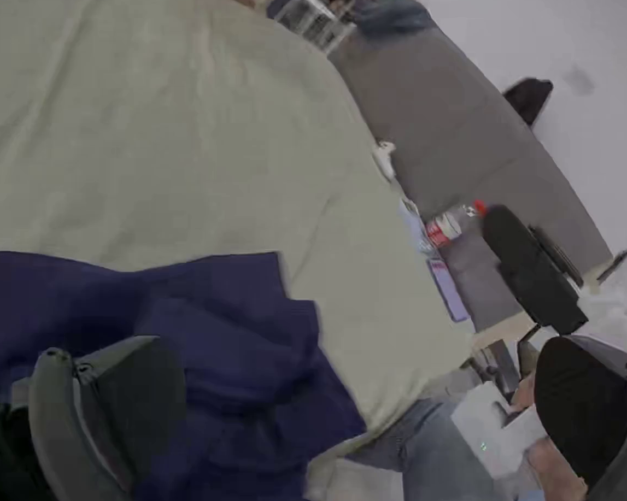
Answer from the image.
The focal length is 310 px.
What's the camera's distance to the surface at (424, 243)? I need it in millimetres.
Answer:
Maybe 733mm.
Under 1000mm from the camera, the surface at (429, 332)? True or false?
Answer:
True.
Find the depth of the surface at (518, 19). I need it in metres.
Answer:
The camera is 1.454m from the surface at (518, 19).
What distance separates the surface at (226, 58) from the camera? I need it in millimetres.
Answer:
562mm or so.
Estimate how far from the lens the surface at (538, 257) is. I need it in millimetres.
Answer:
Around 203mm.
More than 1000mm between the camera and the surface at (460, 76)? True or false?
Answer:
False.
